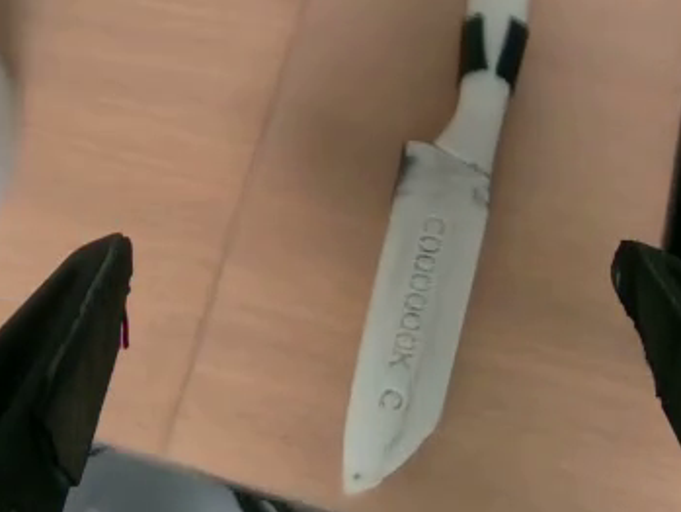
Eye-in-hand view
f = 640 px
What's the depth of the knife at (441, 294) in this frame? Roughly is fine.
Roughly 0.29 m.
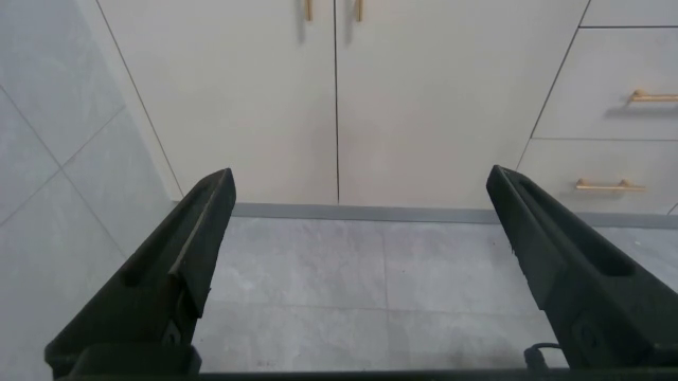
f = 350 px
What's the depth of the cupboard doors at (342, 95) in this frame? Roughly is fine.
Roughly 0.69 m.
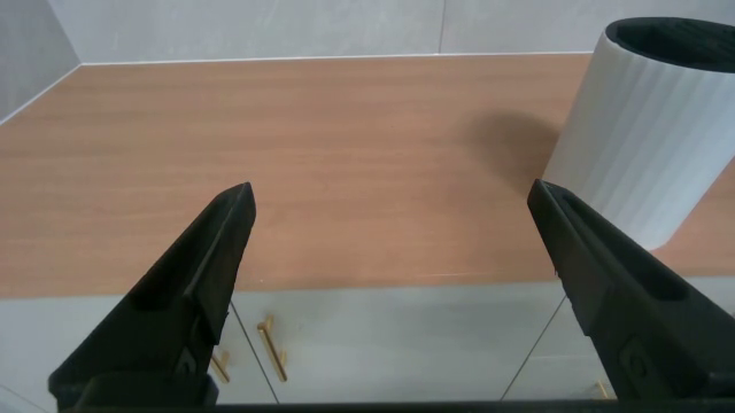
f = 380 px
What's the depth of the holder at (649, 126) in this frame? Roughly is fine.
Roughly 0.32 m.
